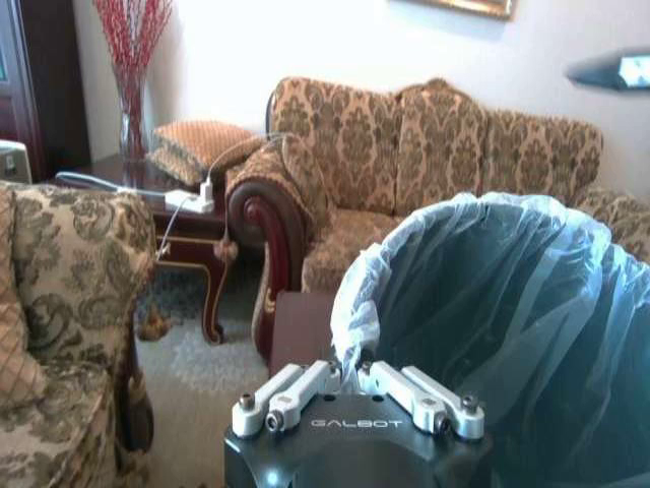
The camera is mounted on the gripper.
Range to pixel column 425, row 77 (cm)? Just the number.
217.2

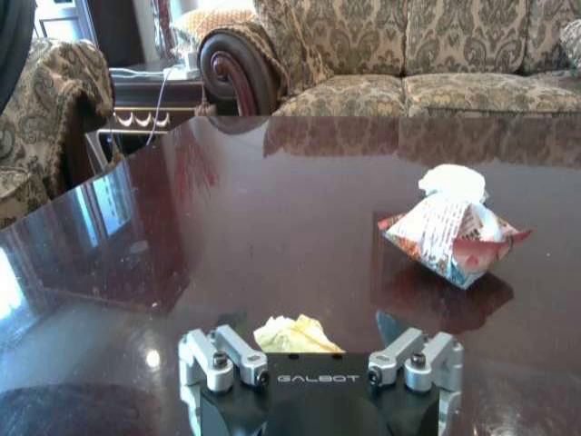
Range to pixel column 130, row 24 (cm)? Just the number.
216.7

